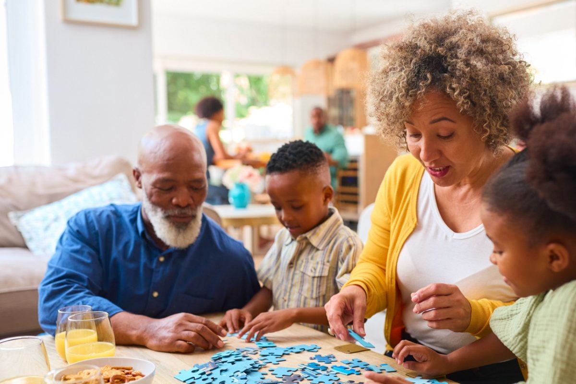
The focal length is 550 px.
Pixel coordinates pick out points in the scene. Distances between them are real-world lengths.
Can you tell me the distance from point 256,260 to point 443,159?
4.49 meters

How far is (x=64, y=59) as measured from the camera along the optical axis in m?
3.77

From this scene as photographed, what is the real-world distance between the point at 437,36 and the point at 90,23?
308 cm

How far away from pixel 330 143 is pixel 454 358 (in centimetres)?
582

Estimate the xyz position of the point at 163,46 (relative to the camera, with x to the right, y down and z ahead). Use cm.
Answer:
(-209, -244, 930)

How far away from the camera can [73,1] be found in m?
3.72

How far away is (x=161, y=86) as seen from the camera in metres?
9.50

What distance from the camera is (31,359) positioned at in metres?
1.03

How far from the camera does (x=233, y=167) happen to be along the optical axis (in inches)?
200

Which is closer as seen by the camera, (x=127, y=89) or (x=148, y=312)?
(x=148, y=312)

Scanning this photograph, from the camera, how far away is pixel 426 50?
1.36 meters

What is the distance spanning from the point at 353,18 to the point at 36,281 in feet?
27.4

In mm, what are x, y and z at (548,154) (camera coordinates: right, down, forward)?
(376, -54, 799)

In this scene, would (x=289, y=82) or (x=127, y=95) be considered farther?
(x=289, y=82)

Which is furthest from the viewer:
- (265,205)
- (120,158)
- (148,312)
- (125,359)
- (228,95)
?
(228,95)

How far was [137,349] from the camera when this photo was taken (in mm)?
1455

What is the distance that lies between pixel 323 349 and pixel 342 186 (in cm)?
727

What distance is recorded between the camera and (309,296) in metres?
1.82

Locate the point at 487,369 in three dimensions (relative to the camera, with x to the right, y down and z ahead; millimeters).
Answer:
(495, 440, 1377)

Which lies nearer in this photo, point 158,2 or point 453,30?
point 453,30

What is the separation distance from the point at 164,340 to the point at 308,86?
7.38m

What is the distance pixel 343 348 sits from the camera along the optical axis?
1372 millimetres

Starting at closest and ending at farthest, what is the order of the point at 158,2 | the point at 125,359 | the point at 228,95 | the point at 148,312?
1. the point at 125,359
2. the point at 148,312
3. the point at 158,2
4. the point at 228,95
